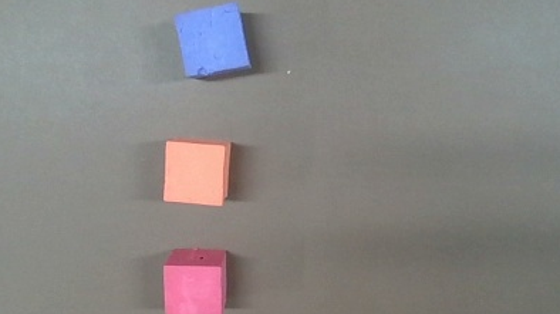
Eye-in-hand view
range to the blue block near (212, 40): 20 inches
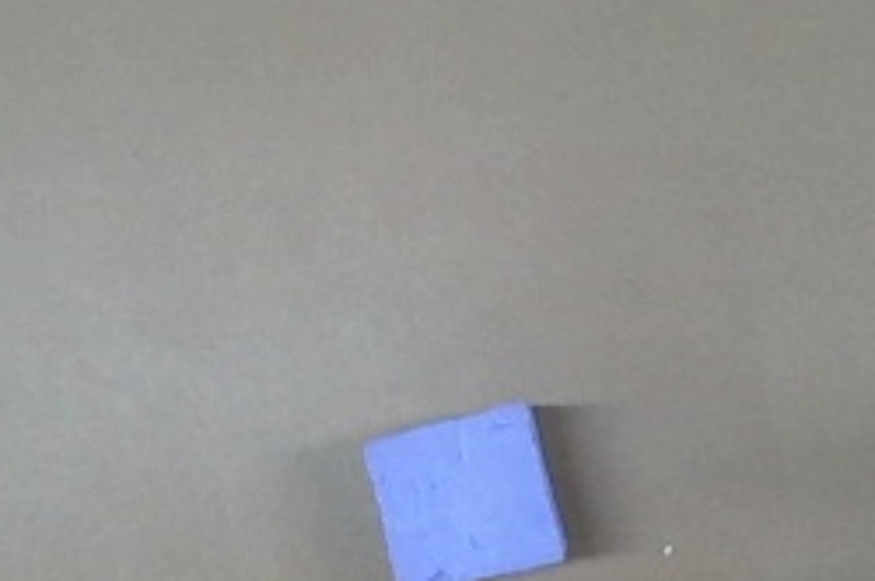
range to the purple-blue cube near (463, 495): 19 inches
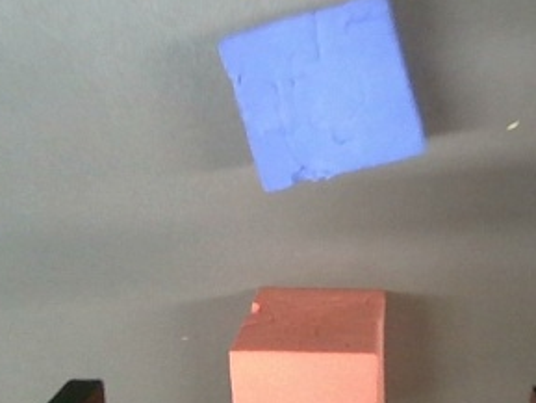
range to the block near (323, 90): 10 inches
